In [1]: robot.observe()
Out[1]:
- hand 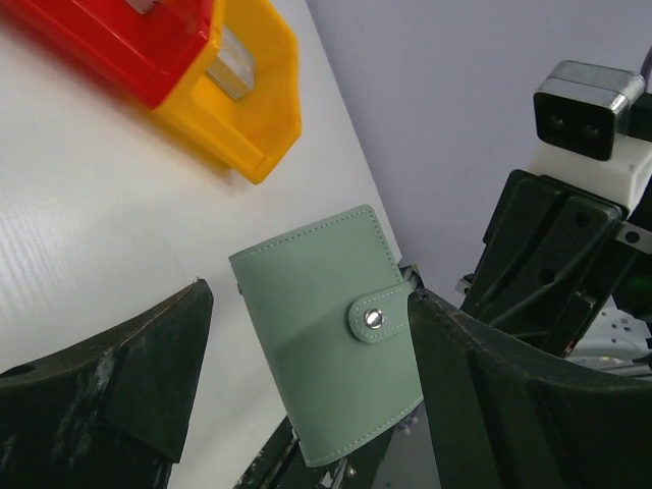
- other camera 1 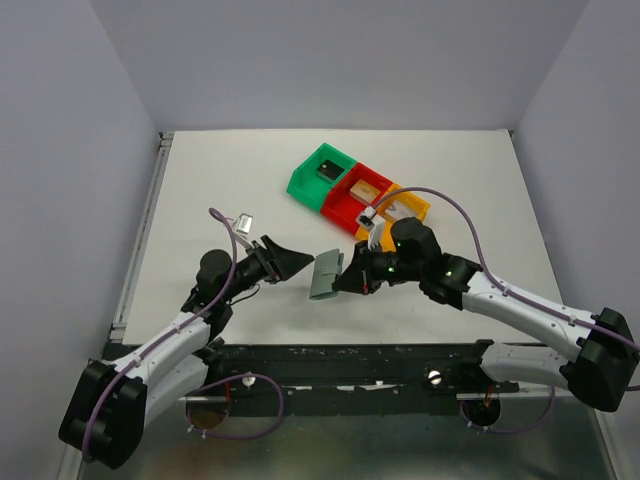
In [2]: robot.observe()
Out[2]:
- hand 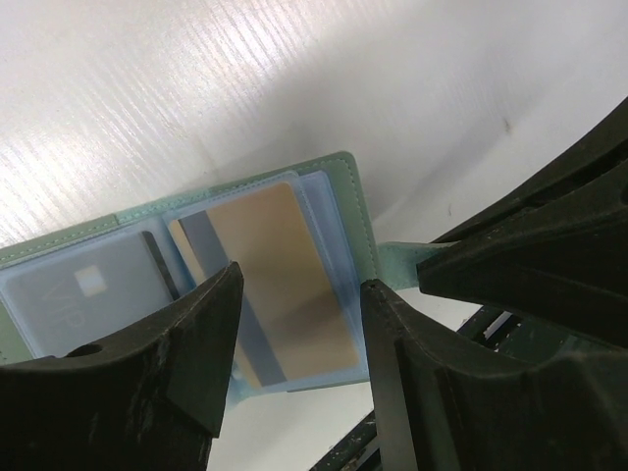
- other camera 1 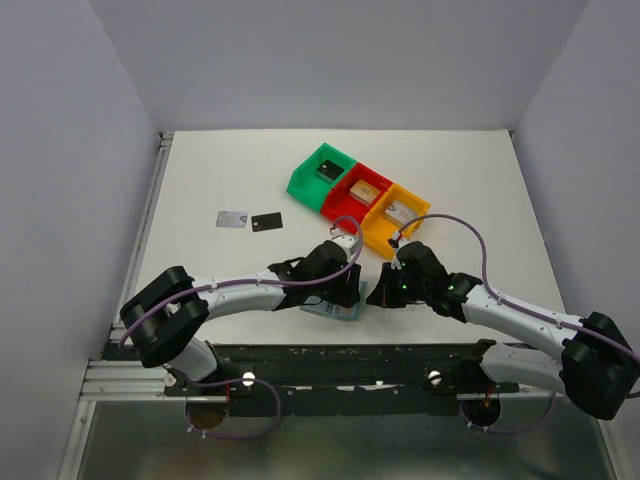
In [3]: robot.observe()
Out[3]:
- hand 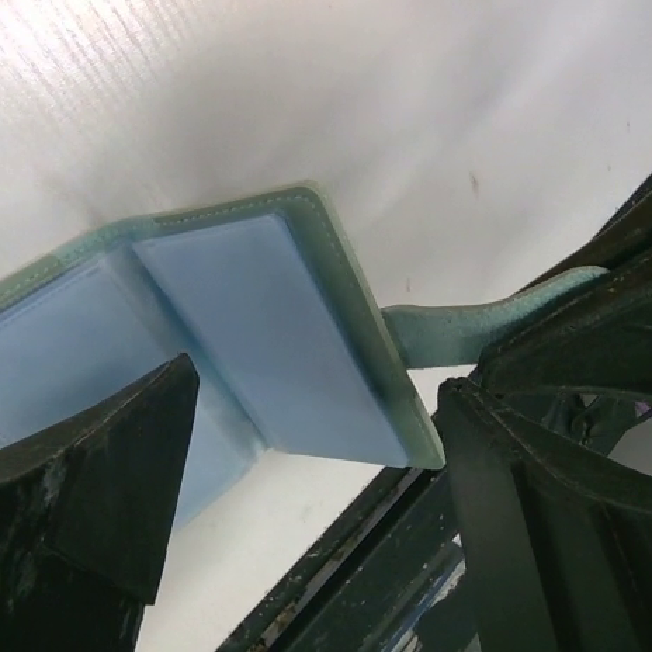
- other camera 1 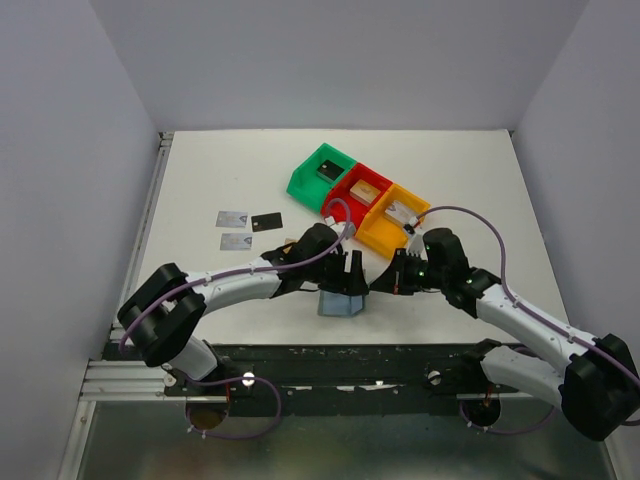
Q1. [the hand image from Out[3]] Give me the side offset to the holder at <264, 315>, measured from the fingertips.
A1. 0.014 m to the left

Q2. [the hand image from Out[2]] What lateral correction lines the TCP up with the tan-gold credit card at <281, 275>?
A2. 0.008 m to the left

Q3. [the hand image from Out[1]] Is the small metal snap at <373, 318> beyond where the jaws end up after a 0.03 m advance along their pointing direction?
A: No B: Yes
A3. A

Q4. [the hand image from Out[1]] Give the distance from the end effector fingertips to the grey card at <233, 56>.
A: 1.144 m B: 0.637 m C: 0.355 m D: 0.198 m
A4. C

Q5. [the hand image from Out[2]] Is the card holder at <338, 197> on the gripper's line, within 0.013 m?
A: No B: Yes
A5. A

